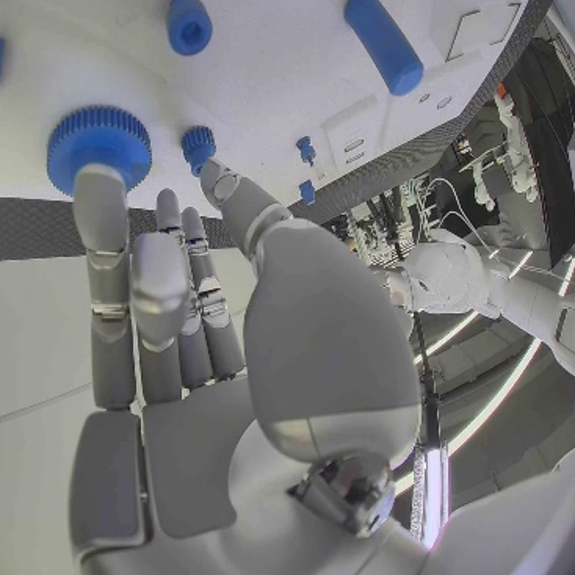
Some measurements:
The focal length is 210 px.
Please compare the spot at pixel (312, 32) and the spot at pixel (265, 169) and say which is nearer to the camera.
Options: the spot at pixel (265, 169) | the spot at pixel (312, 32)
the spot at pixel (312, 32)
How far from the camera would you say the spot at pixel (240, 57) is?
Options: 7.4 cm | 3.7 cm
7.4 cm
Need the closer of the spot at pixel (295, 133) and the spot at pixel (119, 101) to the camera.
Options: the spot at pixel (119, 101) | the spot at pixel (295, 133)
the spot at pixel (119, 101)
